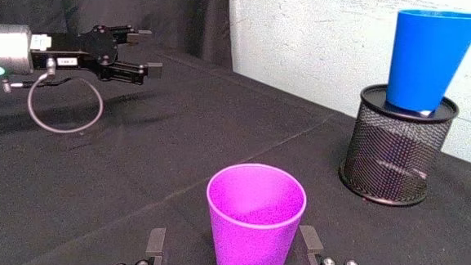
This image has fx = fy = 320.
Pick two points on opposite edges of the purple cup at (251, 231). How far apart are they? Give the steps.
True size ≈ 5.4 cm
Opposite edges: (213, 237), (297, 225)
Apparent size = sqrt((297 - 213)^2 + (237 - 225)^2) = 85 px
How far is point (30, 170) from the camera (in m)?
0.361
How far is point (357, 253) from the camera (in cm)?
26.5
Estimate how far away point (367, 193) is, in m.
0.327
